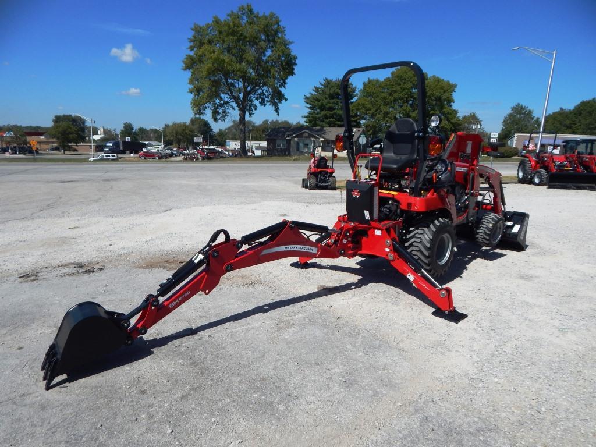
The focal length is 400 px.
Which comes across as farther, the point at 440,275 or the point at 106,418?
the point at 440,275

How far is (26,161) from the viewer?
139 feet

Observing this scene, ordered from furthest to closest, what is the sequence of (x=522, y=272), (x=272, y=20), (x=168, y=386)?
1. (x=272, y=20)
2. (x=522, y=272)
3. (x=168, y=386)

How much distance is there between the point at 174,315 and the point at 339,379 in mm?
2207

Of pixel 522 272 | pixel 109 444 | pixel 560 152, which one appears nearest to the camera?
pixel 109 444

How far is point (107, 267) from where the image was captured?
21.3ft

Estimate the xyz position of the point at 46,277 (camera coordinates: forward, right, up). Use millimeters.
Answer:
(6004, -3762, -813)

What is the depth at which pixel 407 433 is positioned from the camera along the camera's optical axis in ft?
9.38

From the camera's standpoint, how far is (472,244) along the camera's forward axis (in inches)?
313

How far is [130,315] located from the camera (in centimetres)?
363

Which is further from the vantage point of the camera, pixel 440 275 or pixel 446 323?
pixel 440 275

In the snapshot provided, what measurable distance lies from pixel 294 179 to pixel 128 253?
15.3 meters

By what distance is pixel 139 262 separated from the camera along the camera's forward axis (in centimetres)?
677

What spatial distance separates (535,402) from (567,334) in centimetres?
151

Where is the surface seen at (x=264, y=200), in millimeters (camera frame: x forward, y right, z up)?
(13562, -1130, 776)

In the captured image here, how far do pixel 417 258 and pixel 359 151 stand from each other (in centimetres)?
174

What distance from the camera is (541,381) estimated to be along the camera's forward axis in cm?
346

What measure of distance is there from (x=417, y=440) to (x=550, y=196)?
49.4 ft

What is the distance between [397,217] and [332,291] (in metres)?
1.39

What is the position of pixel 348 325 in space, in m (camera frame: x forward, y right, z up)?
(4.51, 0.57, -1.14)

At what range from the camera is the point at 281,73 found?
2008 inches

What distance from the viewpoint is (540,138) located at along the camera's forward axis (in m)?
20.6

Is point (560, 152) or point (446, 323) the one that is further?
point (560, 152)
